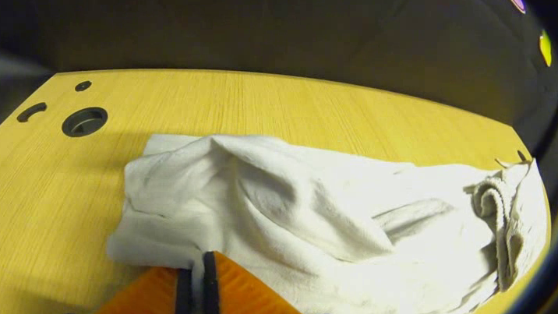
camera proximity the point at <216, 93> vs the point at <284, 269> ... point at <284, 269>
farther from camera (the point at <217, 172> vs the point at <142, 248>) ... point at <217, 172>
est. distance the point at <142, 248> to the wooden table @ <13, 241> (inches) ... 4.5
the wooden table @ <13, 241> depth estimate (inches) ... 3.6
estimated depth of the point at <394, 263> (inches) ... 5.9
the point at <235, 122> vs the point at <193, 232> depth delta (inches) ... 3.7
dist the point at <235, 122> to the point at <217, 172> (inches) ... 3.3
